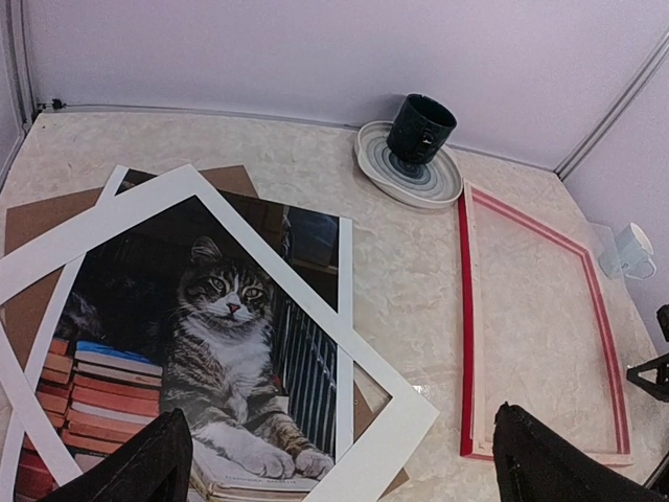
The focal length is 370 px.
how wide the dark cup near 423,124 is (cm)? Answer in JSON.
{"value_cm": 8.4}
How much is the distance from the white mug near 630,255 to the brown cardboard board near 28,220 (cm)? Answer in JSON.
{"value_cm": 96.4}
Report the depth value at the brown cardboard board near 28,220. Answer in cm. Answer in JSON.
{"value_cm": 30.3}
